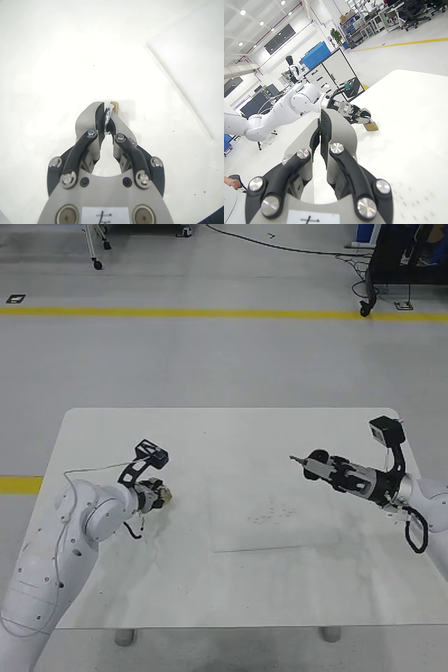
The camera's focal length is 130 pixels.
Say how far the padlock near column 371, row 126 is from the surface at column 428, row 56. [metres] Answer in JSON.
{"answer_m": 2.40}
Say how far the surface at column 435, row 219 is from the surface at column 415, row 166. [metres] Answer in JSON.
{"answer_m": 0.11}
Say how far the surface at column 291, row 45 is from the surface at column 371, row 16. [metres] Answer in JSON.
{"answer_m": 3.53}
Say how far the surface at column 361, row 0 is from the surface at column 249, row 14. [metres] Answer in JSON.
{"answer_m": 4.51}
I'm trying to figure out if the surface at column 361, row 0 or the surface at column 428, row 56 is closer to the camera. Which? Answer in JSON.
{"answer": "surface at column 428, row 56"}
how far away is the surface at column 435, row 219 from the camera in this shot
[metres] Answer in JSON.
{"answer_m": 0.23}
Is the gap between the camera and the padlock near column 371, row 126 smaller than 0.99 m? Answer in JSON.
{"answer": true}
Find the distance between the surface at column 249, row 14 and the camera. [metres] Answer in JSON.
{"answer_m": 4.17}
